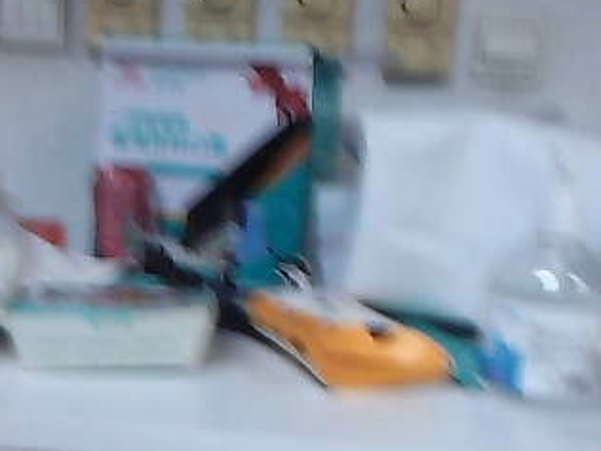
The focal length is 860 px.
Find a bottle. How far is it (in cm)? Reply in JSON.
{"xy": [552, 294], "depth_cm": 53.8}
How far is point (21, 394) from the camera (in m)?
0.51
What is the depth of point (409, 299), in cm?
67.6
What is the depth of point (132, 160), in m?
0.93
